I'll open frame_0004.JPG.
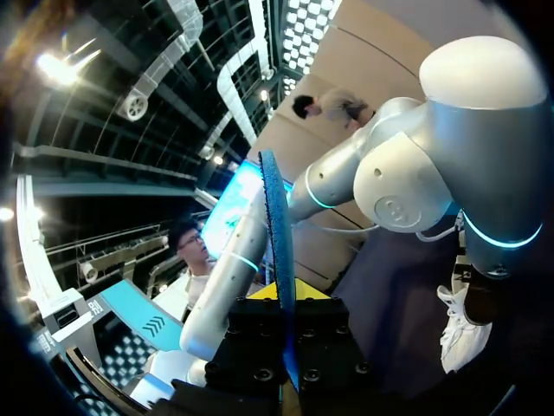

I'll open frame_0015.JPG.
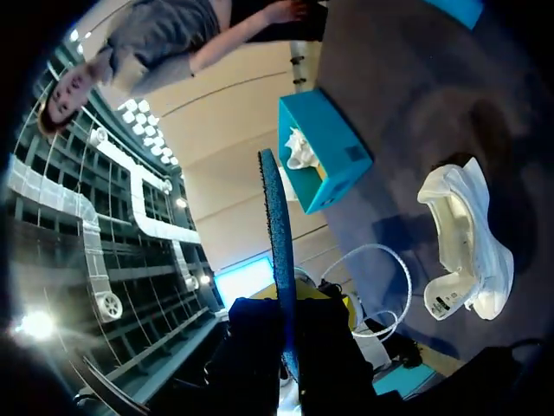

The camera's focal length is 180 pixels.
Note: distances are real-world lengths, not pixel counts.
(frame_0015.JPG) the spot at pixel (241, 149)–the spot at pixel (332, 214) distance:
1.8m.
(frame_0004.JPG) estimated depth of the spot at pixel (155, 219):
5.5m.
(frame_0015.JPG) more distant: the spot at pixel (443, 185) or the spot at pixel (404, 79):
The spot at pixel (404, 79).
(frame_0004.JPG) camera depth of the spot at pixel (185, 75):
3.1m.
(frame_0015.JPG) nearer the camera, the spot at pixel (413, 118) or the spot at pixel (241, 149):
The spot at pixel (413, 118).
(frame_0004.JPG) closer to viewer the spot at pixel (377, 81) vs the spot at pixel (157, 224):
The spot at pixel (377, 81).
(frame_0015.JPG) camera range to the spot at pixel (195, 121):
1.8m.
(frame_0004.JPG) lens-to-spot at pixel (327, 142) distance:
2.0m.
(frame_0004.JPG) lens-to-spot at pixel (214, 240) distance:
1.8m.
